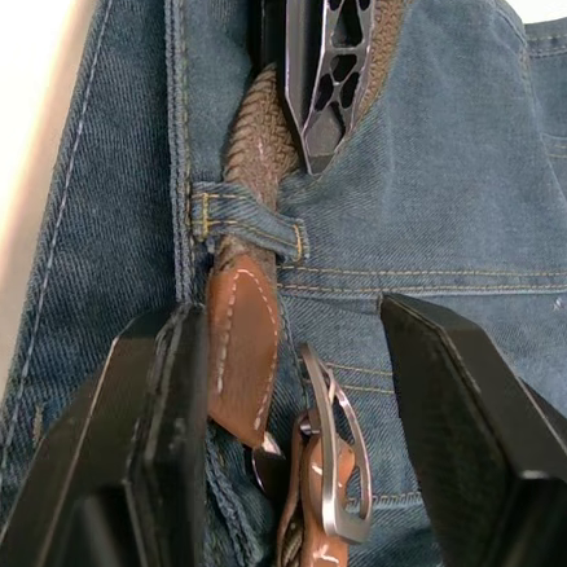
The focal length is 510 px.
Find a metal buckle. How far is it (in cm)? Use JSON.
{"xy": [352, 528], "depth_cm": 10.7}
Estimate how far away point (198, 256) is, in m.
0.11
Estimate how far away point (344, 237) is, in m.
0.15
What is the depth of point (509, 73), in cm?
21.9
